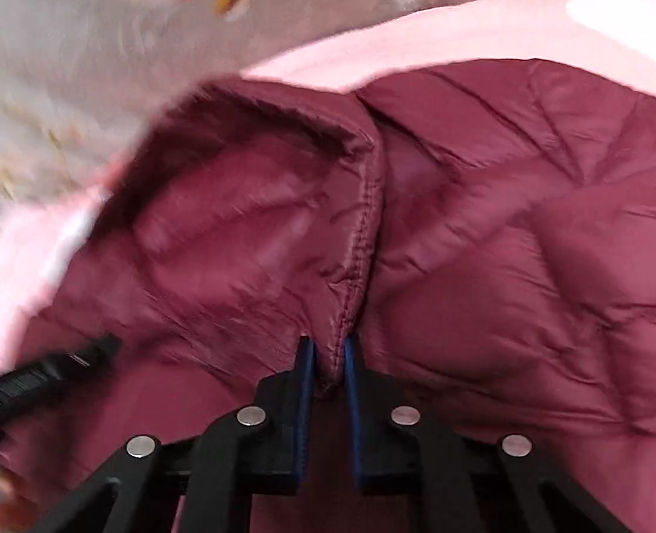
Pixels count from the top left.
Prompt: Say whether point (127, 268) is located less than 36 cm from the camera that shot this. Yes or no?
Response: Yes.

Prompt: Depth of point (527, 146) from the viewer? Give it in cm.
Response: 11.6

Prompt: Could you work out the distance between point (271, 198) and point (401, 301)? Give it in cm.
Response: 9.6

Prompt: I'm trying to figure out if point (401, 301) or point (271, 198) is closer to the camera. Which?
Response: point (401, 301)

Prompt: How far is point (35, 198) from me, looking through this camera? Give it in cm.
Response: 43.9

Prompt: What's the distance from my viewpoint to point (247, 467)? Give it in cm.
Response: 6.8

